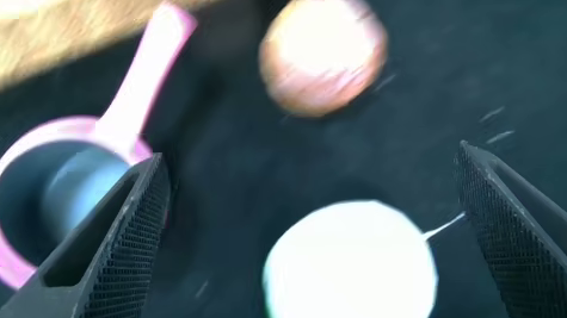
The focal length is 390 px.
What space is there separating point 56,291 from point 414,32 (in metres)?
0.299

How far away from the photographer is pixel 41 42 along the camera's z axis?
234mm

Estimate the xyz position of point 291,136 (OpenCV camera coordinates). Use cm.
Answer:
(0.6, -1.6, 27.5)

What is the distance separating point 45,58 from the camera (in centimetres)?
25.0

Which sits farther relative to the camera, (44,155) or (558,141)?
(558,141)

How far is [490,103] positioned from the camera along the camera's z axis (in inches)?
12.05

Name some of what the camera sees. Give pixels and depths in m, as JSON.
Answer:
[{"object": "lid", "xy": [352, 285], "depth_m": 0.234}, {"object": "pot", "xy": [61, 200], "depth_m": 0.244}]

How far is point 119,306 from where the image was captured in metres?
0.084

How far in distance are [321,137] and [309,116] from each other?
0.018 m

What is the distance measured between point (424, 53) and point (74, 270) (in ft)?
0.953

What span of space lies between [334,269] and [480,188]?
14.3 cm

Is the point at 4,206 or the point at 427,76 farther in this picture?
the point at 427,76

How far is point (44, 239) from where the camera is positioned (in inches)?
9.22

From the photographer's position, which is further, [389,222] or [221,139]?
[221,139]

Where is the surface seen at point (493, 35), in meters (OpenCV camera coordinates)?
(0.169, -0.100, 0.315)

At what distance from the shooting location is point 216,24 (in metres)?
0.277

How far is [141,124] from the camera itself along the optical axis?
0.688ft

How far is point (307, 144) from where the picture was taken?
0.276 metres
